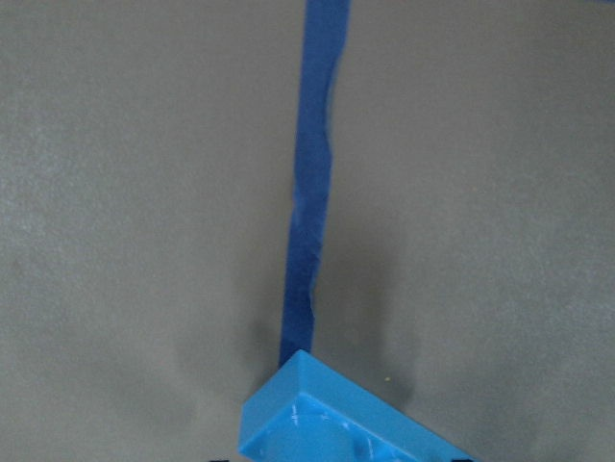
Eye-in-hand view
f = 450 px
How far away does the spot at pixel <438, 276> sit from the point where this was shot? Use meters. Roughly 0.142 meters from the viewpoint.
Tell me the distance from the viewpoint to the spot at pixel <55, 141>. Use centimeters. It's about 11.8 centimeters away.
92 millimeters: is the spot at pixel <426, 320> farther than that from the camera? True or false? True.
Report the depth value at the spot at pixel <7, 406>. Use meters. Roughly 0.156 meters from the viewpoint.
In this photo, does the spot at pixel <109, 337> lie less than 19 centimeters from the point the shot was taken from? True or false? True.
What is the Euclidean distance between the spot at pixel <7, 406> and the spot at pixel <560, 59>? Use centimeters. Just about 20.6 centimeters.
